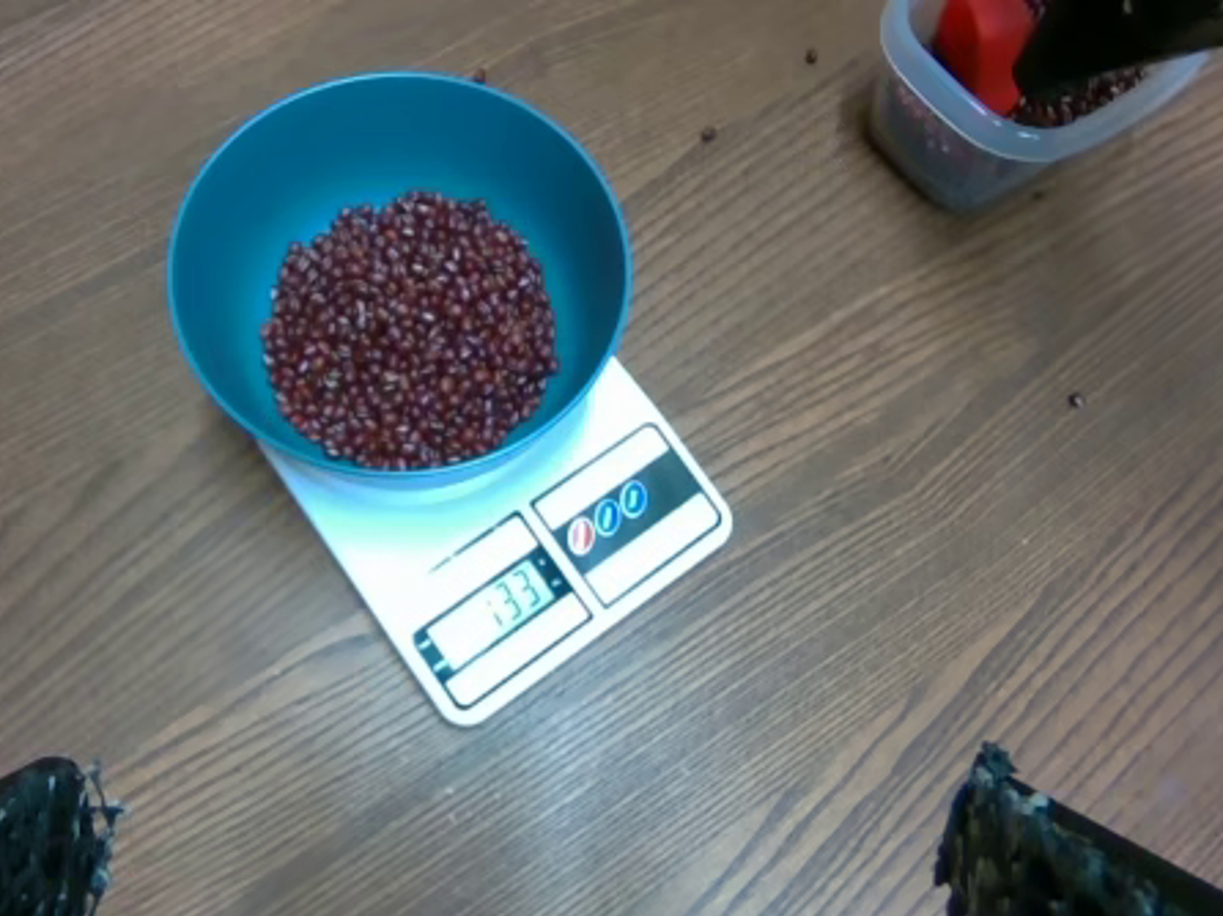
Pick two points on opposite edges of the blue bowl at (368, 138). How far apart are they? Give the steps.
Real size ≈ 16.5 cm
Opposite edges: (247, 122), (551, 427)
Size in pixels = √((551 - 247)² + (427 - 122)²) = 431 px
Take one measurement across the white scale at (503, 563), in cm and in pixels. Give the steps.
Real size ≈ 15.1 cm
Opposite edges: (363, 595), (651, 403)
Size in pixels = √((651 - 363)² + (595 - 403)²) = 346 px
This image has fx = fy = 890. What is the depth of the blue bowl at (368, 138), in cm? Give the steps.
Distance = focal length · real size / size in pixels = 890 · 16.5 / 431 = 34.1 cm
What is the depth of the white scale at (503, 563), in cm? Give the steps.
Distance = focal length · real size / size in pixels = 890 · 15.1 / 346 = 38.8 cm
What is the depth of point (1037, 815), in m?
0.081
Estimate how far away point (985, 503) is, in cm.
42.0
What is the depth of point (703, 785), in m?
0.372
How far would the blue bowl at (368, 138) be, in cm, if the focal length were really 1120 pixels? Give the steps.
Distance = focal length · real size / size in pixels = 1120 · 16.5 / 431 = 42.9 cm
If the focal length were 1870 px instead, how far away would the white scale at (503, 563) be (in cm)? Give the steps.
Distance = focal length · real size / size in pixels = 1870 · 15.1 / 346 = 81.6 cm
